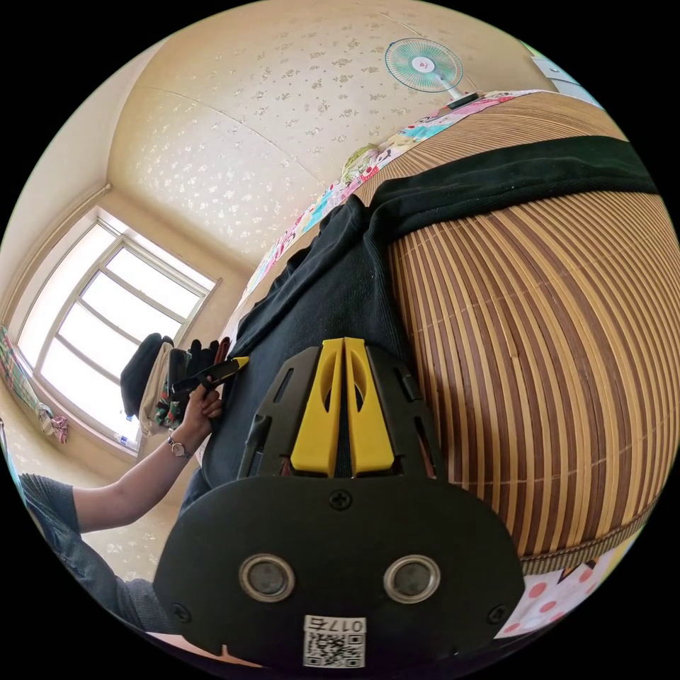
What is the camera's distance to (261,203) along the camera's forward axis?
1414 millimetres

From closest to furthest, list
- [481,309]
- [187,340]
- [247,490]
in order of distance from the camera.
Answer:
[247,490] < [481,309] < [187,340]

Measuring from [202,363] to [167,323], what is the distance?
5.306ft

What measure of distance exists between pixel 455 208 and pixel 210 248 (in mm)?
2606

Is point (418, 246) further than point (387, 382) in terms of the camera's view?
Yes

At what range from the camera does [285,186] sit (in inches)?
49.86

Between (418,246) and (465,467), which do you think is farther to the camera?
(418,246)

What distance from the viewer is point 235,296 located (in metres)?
1.98

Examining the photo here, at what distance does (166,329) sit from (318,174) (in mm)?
2072

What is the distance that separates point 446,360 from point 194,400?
1.283 feet

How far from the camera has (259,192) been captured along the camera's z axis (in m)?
1.32

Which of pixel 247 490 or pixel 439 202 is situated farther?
pixel 439 202

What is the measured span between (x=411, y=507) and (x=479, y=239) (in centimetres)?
18.2

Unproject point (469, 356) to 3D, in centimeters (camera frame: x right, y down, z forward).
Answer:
(7.4, 0.5, 9.9)

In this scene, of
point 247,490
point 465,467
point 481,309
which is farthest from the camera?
point 481,309

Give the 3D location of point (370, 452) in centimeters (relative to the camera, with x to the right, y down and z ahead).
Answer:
(1.0, 3.6, 6.3)

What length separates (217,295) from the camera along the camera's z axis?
187.3 centimetres

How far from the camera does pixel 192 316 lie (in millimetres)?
1745

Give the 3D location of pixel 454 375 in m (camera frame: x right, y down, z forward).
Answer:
(0.065, 0.015, 0.101)

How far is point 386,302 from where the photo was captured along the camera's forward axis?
0.495 ft

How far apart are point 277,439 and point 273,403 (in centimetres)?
1.8

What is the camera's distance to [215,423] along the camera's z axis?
1.029 feet

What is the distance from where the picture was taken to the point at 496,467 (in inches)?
2.48
